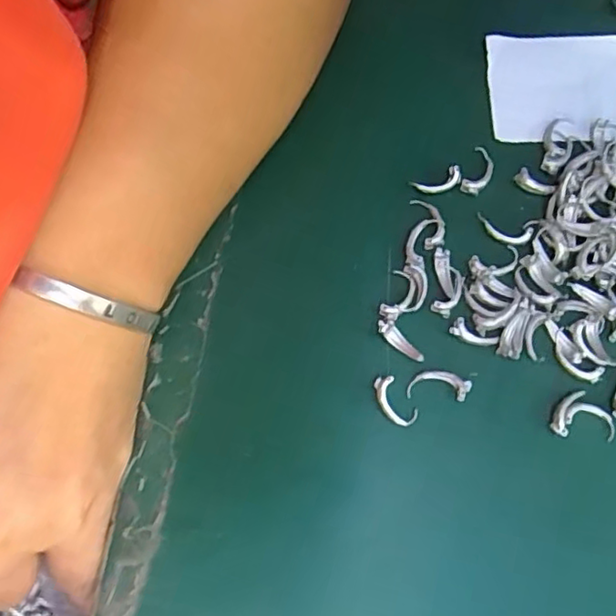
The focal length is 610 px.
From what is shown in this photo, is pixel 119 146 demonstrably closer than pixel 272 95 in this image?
Yes

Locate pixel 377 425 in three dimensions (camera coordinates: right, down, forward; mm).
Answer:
(27, 44, 228)

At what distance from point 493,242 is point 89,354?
157mm

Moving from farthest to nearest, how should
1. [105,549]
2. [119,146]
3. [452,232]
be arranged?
[452,232] > [105,549] > [119,146]

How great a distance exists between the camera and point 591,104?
0.853 ft

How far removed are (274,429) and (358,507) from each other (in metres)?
0.042

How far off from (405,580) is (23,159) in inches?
7.14

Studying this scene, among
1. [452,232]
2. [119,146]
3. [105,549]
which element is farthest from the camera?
[452,232]

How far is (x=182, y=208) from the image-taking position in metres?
0.217

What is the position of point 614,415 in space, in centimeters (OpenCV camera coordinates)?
(11.6, 4.0, 22.1)

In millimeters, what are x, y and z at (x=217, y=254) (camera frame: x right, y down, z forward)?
(-35, -21, 251)

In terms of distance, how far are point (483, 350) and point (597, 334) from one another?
4.5cm

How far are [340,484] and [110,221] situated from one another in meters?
0.120

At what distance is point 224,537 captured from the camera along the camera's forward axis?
0.723ft

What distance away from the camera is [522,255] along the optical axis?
0.241 m

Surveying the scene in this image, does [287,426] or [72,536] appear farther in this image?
[287,426]

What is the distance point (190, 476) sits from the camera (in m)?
0.229

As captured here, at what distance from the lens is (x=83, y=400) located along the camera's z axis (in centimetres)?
20.3

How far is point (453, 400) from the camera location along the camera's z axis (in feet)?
0.749

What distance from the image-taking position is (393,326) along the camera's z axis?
234 millimetres

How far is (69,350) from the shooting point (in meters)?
0.198

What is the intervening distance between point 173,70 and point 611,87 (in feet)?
0.616
